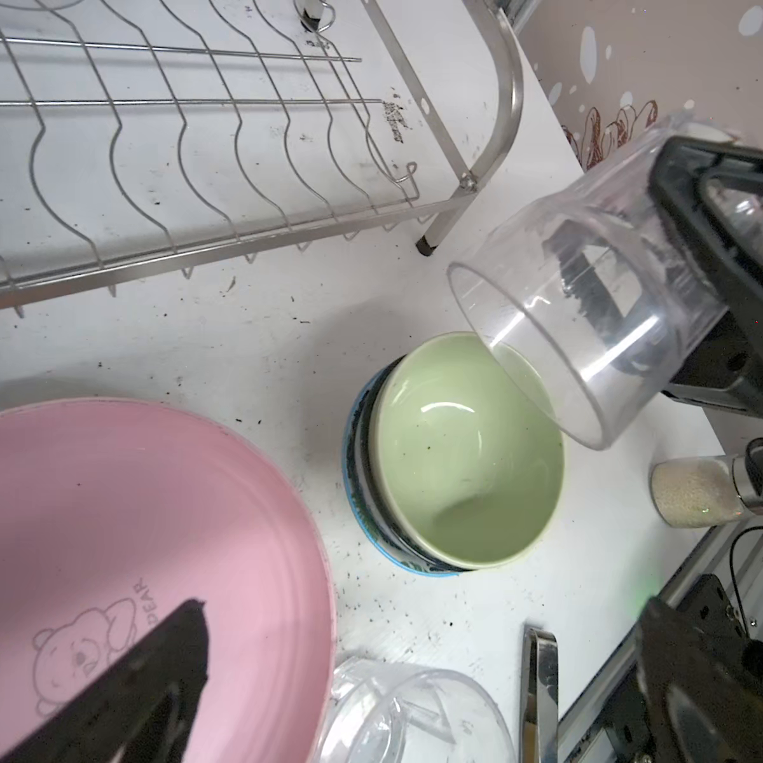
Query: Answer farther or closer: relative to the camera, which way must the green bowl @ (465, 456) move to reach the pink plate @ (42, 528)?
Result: Closer.
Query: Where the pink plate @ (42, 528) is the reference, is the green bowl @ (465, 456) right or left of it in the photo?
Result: Right.
